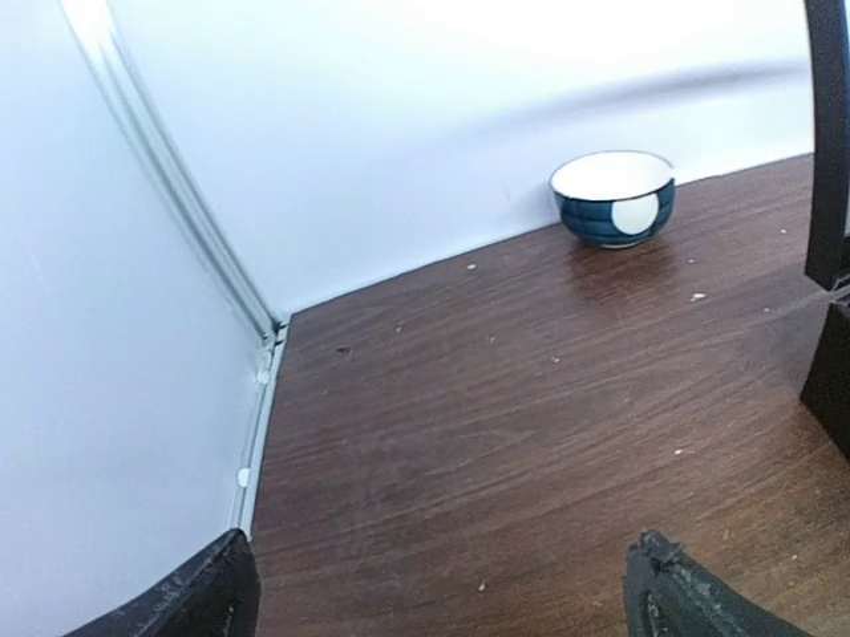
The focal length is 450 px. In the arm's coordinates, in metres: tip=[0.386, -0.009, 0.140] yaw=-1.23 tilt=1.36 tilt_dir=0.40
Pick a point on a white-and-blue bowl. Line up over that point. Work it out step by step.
White-and-blue bowl: pixel (618, 209)
Spot straight below the gripper: below the picture
Error right in the picture: about 0.129 m
Error up in the picture: about 0.278 m
Picture right, in the arm's axes = (cos(yaw), sin(yaw)) = (cos(-1.23), sin(-1.23)) = (0.334, -0.942)
Picture up, in the arm's axes = (-sin(yaw), cos(yaw)) = (0.942, 0.334)
Move = error right * picture right + error up * picture up = 0.129 * (0.334, -0.942) + 0.278 * (0.942, 0.334) = (0.305, -0.029) m
Goal = tip + move = (0.386, -0.009) + (0.305, -0.029) = (0.691, -0.038) m
Distance to move = sqrt(0.305^2 + (-0.029)^2) = 0.306 m
Already lined up (within 0.02 m)? 0.306 >= 0.02, so no
